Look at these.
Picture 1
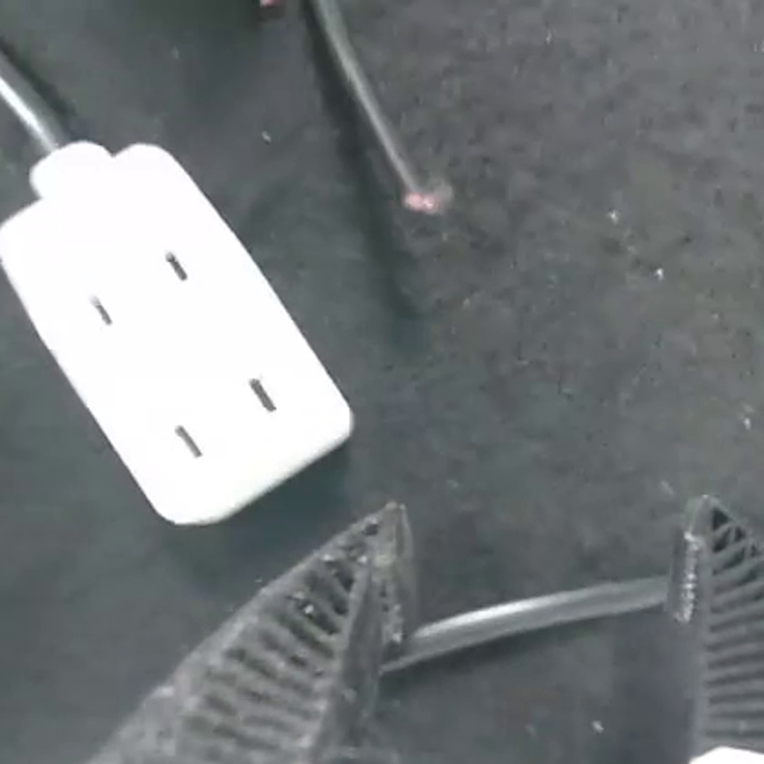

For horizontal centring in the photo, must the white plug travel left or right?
Right
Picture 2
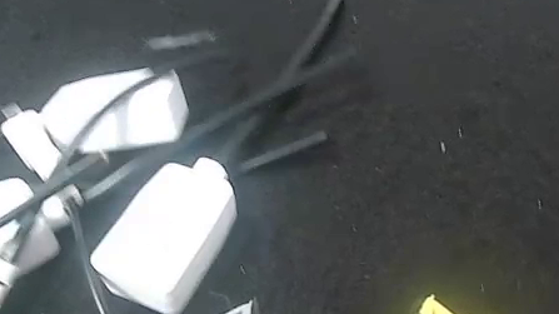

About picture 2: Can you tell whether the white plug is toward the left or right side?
Left
